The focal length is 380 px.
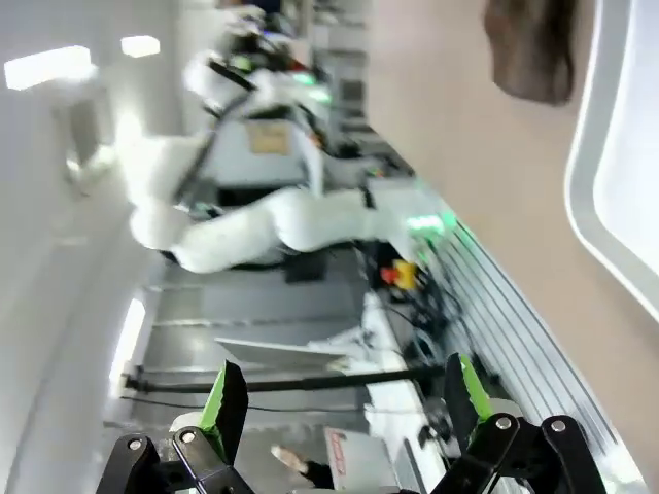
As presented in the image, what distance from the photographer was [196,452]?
86mm

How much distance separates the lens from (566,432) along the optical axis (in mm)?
75

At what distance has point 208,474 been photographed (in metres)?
0.079

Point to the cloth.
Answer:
[530,46]

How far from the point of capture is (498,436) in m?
0.081
